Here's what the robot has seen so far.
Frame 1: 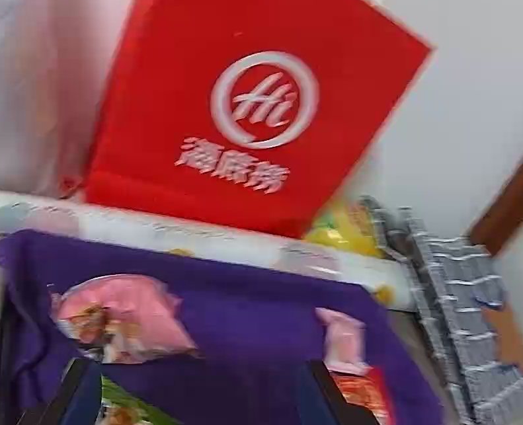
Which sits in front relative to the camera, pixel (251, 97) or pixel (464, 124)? Pixel (251, 97)
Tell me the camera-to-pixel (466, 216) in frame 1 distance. Approximately 69.3 cm
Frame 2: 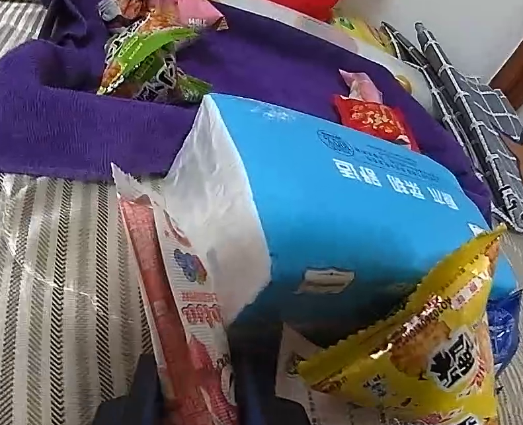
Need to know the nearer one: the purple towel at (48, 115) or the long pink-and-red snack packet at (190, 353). The long pink-and-red snack packet
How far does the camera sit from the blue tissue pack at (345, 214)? Approximately 12.6 cm
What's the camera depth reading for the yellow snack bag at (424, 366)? Approximately 10.2 cm
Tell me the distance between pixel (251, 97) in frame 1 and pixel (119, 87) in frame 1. Approximately 10.2 cm
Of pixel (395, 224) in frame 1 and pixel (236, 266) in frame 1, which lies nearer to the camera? Pixel (236, 266) in frame 1
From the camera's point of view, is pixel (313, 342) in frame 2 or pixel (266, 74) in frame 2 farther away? Pixel (266, 74) in frame 2
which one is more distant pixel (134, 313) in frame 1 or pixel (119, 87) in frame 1 Pixel (119, 87) in frame 1
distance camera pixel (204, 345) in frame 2 Approximately 10.2 cm
